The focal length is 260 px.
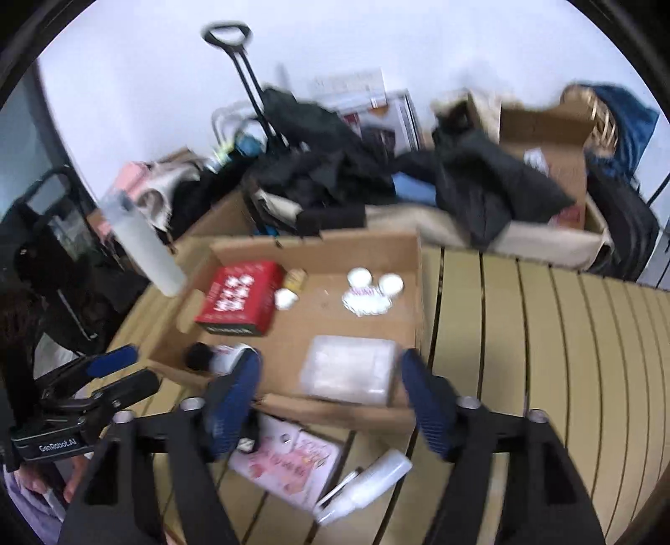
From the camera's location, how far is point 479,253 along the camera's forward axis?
32.6 centimetres

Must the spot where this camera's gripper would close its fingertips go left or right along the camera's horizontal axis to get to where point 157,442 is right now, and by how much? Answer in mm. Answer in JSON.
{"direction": "left", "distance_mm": 57}

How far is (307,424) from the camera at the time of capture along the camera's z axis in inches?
9.15

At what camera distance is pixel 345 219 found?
1.487 ft

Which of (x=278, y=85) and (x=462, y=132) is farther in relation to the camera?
(x=278, y=85)

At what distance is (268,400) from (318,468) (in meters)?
0.076

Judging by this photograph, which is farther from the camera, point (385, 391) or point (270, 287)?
point (270, 287)

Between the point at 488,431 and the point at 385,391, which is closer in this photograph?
the point at 488,431

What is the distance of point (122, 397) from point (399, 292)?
298mm

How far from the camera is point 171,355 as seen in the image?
0.947 feet

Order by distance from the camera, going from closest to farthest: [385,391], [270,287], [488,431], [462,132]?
[488,431]
[385,391]
[270,287]
[462,132]

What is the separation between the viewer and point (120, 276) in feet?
2.100

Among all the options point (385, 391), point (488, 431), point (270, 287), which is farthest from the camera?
point (270, 287)

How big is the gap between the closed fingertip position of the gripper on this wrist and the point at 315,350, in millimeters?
120

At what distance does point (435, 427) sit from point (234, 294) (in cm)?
31.5

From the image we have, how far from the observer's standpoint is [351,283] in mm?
331

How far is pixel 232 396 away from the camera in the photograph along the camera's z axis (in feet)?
0.258

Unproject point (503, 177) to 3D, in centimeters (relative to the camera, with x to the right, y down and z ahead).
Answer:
(22.5, -14.0, 26.0)

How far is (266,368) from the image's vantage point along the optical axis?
0.940 ft

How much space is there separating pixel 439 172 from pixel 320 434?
14.69 inches

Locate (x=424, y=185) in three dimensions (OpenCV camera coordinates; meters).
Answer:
(0.223, -0.235, 0.554)

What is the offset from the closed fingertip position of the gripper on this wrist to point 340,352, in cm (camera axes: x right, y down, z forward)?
(0.8, 2.7, 10.4)

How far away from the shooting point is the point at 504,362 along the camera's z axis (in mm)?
221

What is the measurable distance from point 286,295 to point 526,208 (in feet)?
1.190

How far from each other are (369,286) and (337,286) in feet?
0.140

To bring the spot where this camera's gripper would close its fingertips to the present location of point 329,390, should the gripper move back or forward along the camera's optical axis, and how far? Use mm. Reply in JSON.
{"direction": "forward", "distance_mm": 88}

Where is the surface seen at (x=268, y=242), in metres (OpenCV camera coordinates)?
(-0.085, -0.057, 0.342)
